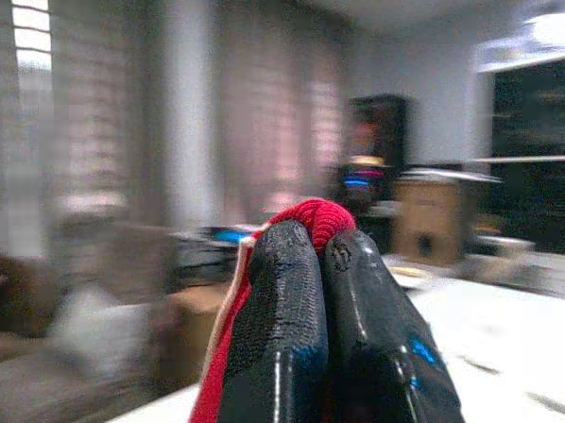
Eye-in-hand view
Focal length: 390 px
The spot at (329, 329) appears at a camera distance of 7 centimeters.
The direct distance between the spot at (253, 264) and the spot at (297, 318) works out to 2 centimeters.
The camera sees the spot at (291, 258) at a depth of 7 centimeters.
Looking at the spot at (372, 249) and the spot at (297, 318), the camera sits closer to the spot at (297, 318).
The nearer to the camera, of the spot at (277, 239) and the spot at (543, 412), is the spot at (277, 239).
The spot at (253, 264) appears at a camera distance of 8 centimeters.
